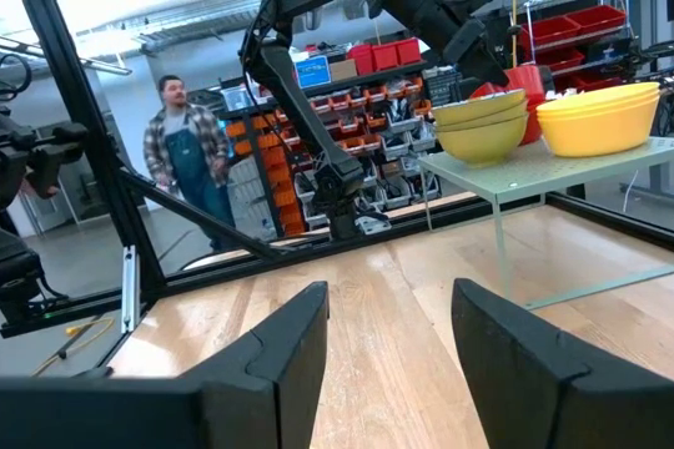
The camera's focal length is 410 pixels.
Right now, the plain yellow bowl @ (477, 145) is 0.422 m from the gripper tips.
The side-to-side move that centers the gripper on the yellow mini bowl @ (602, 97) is 0.246 m to the right.
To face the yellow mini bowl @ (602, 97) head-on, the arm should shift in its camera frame up.
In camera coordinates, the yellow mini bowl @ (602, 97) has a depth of 0.404 m.
